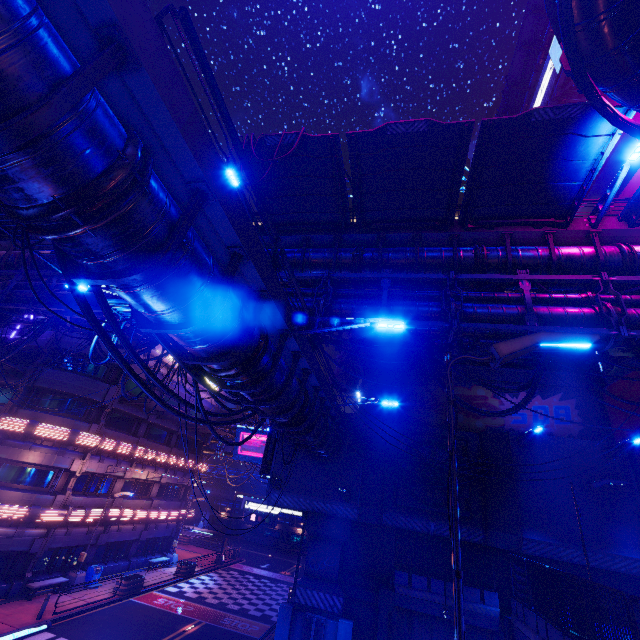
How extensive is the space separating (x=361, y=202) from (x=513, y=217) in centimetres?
610

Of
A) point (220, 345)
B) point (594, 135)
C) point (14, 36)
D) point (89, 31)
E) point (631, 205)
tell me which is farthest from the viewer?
point (631, 205)

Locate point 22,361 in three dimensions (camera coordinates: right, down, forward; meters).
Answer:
(-23.43, 3.27, 25.20)

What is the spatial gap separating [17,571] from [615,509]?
34.7m

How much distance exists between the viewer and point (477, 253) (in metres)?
12.9

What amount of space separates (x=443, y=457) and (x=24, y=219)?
22309 millimetres

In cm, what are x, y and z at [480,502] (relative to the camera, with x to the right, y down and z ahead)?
(960, 1092, 1914)

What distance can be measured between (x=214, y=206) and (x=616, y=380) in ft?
82.1

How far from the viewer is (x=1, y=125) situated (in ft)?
9.61

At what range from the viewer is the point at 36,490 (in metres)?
21.0

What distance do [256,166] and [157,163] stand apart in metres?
8.53

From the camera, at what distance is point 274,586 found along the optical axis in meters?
31.9

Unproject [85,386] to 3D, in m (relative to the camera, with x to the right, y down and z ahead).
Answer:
(-17.44, 4.95, 23.80)

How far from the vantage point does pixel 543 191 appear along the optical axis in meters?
11.8

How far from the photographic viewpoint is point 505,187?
1191 centimetres

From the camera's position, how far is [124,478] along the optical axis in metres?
27.1

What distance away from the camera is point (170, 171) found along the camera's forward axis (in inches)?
205

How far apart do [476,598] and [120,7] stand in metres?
24.0

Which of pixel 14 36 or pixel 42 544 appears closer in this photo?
pixel 14 36

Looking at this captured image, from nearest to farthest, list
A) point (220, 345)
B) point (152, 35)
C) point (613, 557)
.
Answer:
point (152, 35) < point (220, 345) < point (613, 557)

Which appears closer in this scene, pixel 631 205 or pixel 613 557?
pixel 631 205

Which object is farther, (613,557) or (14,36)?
(613,557)

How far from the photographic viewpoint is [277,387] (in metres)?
9.91
